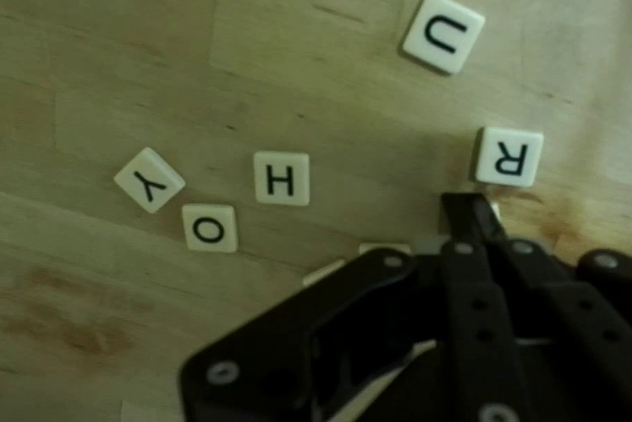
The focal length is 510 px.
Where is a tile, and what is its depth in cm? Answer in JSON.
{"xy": [446, 26], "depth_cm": 14.8}
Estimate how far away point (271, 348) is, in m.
0.091
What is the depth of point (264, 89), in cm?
16.6
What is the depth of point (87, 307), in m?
0.211
